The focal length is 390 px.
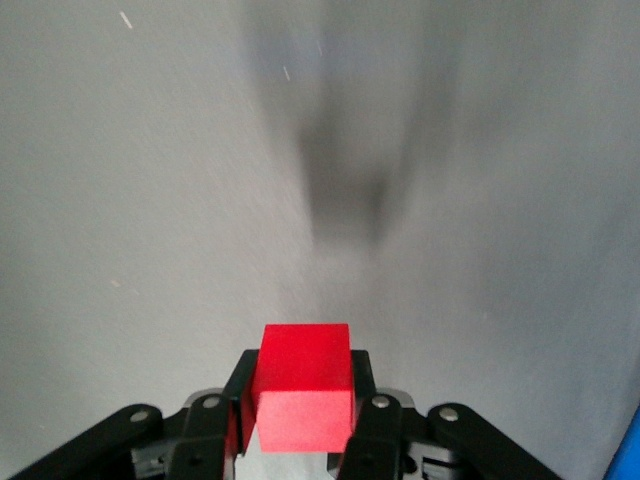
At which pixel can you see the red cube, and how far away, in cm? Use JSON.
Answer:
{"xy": [303, 385], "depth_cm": 13.1}

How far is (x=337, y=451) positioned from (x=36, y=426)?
28.3cm

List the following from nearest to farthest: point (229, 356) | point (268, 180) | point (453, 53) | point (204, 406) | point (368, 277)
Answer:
point (204, 406)
point (453, 53)
point (268, 180)
point (368, 277)
point (229, 356)

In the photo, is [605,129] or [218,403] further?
[605,129]

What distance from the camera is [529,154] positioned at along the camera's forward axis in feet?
0.584

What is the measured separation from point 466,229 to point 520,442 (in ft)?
0.630

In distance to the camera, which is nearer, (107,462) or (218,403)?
(107,462)

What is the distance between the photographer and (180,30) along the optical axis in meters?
0.157

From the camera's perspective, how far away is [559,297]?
218 millimetres

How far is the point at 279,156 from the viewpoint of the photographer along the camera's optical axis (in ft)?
0.600

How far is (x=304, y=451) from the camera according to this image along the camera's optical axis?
141mm

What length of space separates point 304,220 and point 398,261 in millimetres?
57

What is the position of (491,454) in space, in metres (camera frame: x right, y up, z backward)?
(0.041, -0.051, -0.092)

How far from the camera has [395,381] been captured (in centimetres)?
26.1

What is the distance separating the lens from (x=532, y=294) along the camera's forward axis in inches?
8.57

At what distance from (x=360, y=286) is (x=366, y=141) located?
85 mm

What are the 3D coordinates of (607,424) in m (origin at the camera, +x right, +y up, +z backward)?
(0.202, -0.129, -0.271)

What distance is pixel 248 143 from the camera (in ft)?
0.590
